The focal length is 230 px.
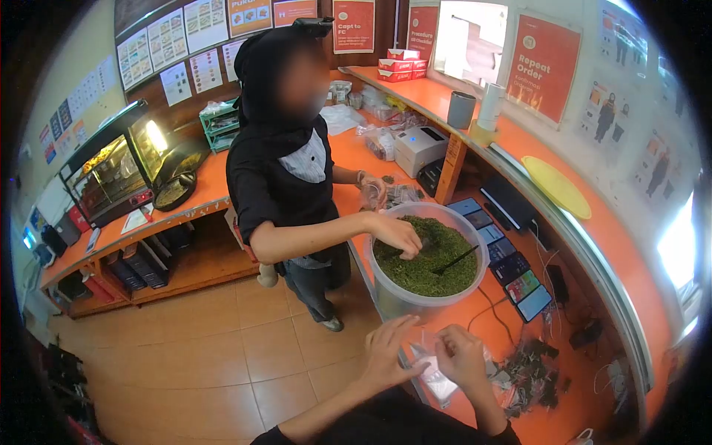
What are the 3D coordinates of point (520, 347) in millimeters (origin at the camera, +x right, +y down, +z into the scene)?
(445, 324, 454)

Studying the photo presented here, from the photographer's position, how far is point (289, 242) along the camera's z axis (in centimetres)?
42.3

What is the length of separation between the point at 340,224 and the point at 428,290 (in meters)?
0.205

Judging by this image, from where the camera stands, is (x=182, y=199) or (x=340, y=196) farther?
(x=182, y=199)

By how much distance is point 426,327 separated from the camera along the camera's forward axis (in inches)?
21.58

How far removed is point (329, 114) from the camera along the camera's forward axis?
1.345 metres

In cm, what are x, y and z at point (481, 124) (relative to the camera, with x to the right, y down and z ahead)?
(37.0, -32.3, 56.9)

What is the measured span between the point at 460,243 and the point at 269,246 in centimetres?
41.1

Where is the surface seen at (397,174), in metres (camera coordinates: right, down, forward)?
(0.175, -0.258, 1.026)

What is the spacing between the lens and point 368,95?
1430mm

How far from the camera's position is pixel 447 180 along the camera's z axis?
0.775 m

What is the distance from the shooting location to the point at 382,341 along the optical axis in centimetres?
36.5

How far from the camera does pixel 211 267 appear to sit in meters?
1.438

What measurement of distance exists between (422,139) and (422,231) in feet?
1.735

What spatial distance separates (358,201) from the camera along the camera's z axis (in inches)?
33.37

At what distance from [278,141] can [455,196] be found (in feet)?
2.289

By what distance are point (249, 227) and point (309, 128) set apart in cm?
32.1

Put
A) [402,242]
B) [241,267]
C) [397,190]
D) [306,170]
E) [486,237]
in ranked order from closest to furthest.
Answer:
[402,242] → [306,170] → [486,237] → [397,190] → [241,267]

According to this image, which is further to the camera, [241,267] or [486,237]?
[241,267]

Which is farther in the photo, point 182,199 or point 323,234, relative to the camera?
point 182,199

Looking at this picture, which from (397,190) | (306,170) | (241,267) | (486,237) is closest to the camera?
(306,170)

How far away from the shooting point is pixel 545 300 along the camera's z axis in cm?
55.4

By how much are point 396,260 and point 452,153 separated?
0.458m
